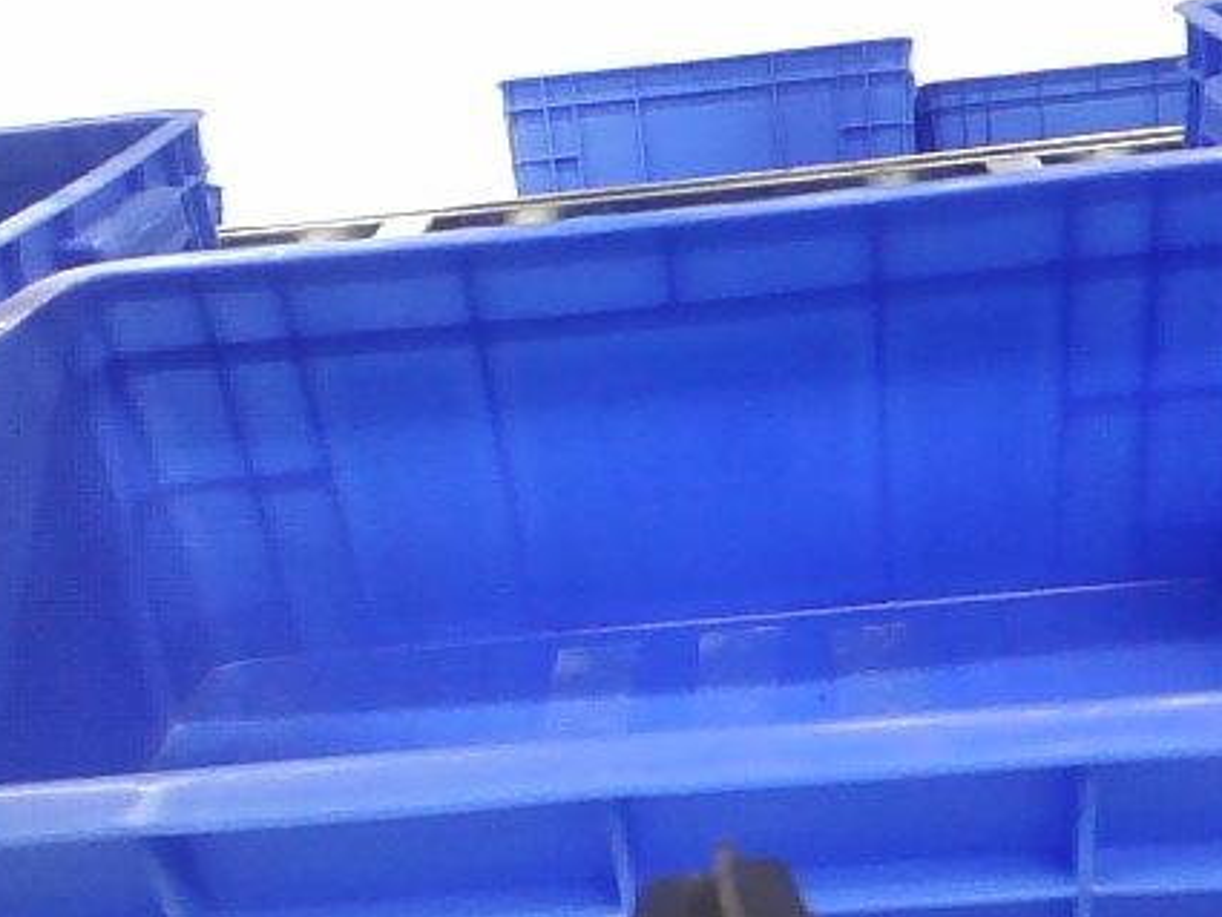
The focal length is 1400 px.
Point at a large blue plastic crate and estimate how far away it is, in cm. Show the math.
Position in the image: (818, 104)
Edges: (508, 139), (911, 95)
Span in pixels = √((911 - 508)² + (139 - 95)²) = 405 px
Real span ≈ 39.9 cm
Distance from the camera = focal length · real span / span in pixels = 1400 · 39.9 / 405 = 137.9 cm
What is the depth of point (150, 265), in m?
0.480
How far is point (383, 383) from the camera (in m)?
0.492
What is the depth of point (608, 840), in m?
0.206
